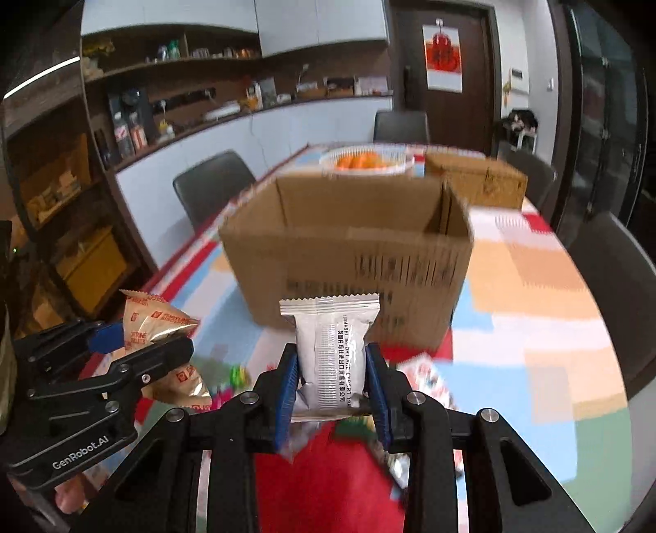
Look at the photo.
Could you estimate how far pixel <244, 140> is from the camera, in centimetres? About 135.8 cm
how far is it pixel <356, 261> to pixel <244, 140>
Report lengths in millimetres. About 1564 mm
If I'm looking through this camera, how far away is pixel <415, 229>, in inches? About 12.6 in
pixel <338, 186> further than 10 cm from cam Yes
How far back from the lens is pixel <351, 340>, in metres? About 0.100 m
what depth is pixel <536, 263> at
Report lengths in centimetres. About 35.0 cm
